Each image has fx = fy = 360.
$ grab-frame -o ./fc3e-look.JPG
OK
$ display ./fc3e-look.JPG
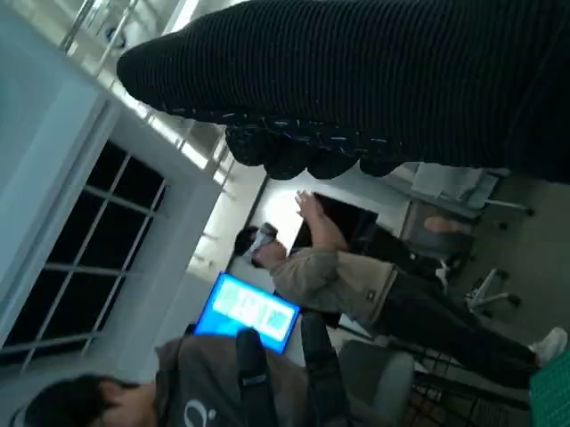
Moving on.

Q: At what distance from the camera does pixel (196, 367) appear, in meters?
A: About 0.72 m from the camera.
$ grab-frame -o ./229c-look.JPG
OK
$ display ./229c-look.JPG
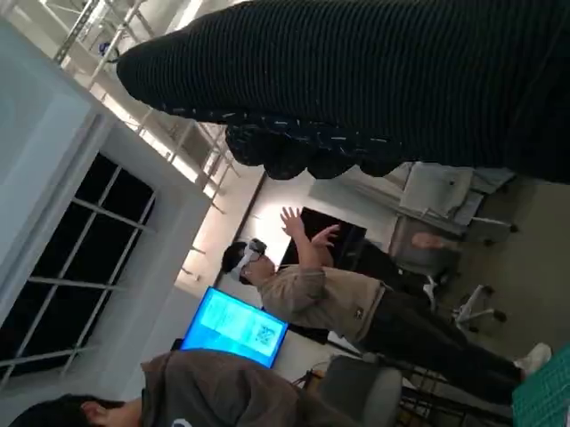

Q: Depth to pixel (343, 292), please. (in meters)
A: Roughly 1.36 m from the viewpoint.
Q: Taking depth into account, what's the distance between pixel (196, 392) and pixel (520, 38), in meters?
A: roughly 0.84 m
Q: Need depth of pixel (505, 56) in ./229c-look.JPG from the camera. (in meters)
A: Its depth is about 0.06 m.
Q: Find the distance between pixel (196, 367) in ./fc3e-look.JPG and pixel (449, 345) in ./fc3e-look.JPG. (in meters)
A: ~0.91 m
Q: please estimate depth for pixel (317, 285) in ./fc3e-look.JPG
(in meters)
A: Roughly 1.31 m from the viewpoint.
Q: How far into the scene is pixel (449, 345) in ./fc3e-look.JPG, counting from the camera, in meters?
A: About 1.22 m from the camera.
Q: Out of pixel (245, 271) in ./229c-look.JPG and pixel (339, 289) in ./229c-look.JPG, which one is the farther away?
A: Pixel (245, 271) in ./229c-look.JPG, it's more distant.
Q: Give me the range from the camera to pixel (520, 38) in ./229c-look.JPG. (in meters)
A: The depth is 0.06 m.
